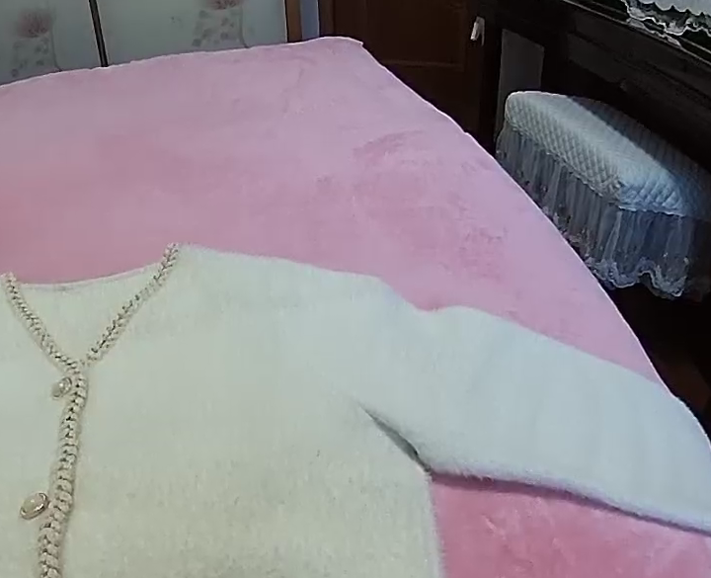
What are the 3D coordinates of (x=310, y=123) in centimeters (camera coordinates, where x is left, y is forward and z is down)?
(5.8, 93.6, -26.2)

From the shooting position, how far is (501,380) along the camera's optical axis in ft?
1.465

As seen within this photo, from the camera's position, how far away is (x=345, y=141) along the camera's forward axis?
86.8 centimetres

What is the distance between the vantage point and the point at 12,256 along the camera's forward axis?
0.618m

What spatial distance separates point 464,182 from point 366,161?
0.131 meters

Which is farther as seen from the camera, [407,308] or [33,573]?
[407,308]

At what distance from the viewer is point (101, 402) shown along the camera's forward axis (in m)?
0.415

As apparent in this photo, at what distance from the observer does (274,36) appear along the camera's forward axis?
2.074m

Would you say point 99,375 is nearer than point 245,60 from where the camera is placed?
Yes

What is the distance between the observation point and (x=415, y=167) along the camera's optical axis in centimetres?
78.2

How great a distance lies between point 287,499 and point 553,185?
1241mm

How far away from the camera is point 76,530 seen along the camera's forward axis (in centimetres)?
31.5

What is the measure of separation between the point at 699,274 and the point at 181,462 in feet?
4.197

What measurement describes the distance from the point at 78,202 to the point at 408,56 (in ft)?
7.808

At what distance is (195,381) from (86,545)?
0.156 meters

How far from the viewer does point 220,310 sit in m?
0.506

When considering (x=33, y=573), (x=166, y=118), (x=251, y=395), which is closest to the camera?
(x=33, y=573)

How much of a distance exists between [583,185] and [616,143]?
0.437 ft

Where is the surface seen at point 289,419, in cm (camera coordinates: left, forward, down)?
(4.5, 40.7, 8.9)

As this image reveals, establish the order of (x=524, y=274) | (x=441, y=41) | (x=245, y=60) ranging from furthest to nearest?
(x=441, y=41), (x=245, y=60), (x=524, y=274)

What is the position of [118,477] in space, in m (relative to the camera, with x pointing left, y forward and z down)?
(0.153, 0.357, 0.121)

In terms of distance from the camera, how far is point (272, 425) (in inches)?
15.83

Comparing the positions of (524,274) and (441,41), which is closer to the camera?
(524,274)
